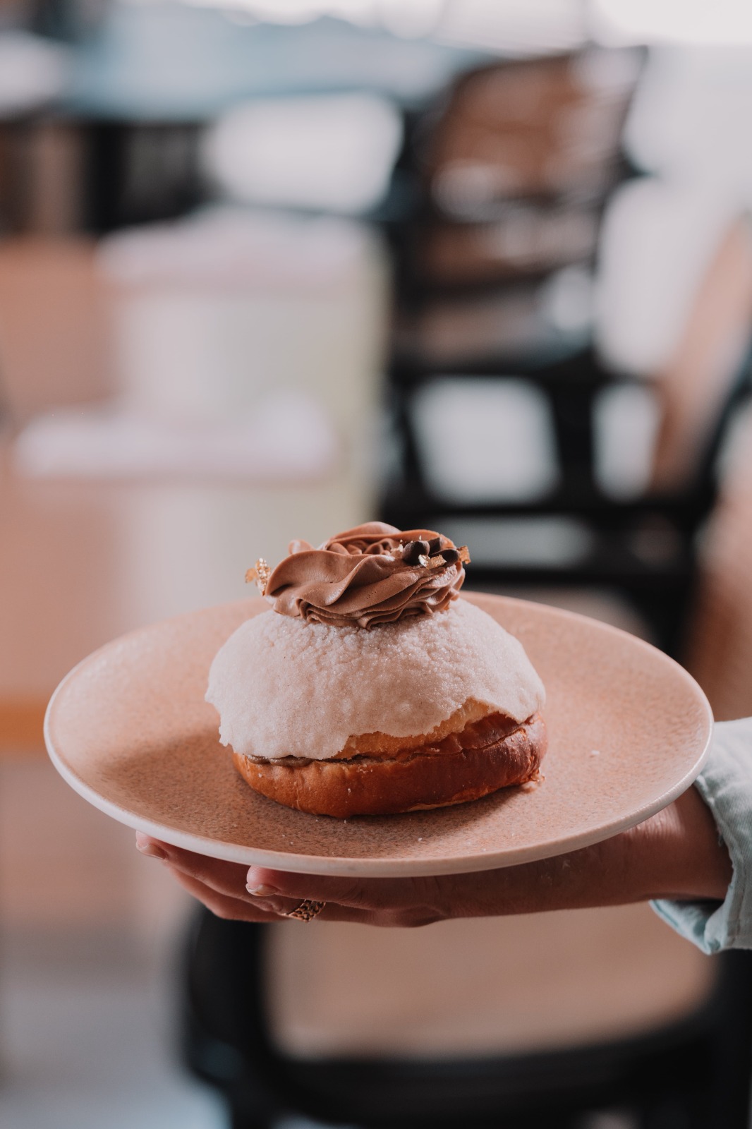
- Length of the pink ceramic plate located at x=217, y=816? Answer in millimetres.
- Lengthwise, the pink ceramic plate located at x=217, y=816 comes in at around 208 millimetres.
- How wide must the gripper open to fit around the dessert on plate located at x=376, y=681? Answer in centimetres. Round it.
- The breadth of the dessert on plate located at x=376, y=681 is about 10 centimetres.
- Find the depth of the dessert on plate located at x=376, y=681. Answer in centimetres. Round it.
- In camera coordinates, the dessert on plate located at x=376, y=681 has a depth of 54 centimetres.
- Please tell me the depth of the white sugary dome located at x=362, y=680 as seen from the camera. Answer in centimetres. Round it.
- Along the camera's viewing axis, the white sugary dome located at x=362, y=680 is 54 centimetres out.
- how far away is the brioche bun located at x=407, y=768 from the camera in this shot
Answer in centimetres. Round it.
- The distance from the camera to the brioche bun located at x=407, y=768 is 53 centimetres.
